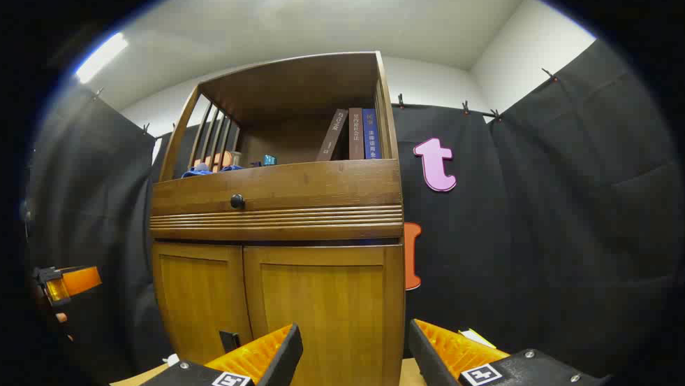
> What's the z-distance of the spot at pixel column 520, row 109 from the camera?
806 millimetres
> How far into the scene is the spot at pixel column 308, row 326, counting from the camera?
324 millimetres
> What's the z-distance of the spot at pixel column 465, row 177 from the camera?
934 millimetres
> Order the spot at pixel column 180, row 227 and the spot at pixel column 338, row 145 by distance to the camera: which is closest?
the spot at pixel column 180, row 227
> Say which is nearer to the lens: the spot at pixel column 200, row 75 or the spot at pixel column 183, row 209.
the spot at pixel column 183, row 209
